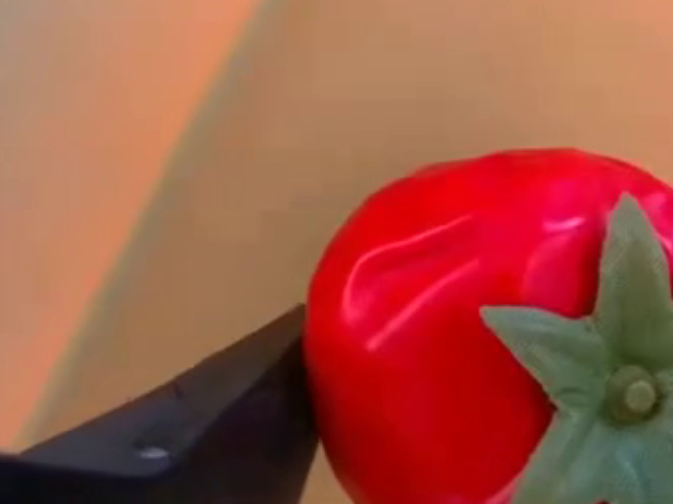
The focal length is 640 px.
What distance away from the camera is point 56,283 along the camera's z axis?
135 millimetres

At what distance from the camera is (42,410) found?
13.4cm

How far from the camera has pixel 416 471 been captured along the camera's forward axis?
0.081 meters

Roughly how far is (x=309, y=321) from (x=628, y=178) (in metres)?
0.048

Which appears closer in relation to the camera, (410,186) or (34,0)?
(410,186)

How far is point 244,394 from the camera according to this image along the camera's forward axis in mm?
80

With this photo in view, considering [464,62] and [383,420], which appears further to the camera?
[464,62]

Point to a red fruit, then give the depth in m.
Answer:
[487, 356], 0.077 m

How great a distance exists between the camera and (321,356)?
88mm

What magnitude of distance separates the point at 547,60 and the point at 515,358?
0.085 meters

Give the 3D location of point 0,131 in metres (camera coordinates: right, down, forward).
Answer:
(-0.064, -0.024, 0.136)

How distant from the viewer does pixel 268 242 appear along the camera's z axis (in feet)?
0.440

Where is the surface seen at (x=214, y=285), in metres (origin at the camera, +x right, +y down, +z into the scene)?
(-0.023, 0.007, 0.134)

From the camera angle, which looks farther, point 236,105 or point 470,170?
point 236,105

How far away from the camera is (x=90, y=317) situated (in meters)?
0.134

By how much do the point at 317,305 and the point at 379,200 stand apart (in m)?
0.017

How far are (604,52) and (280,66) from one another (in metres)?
0.072

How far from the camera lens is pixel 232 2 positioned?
0.439 feet
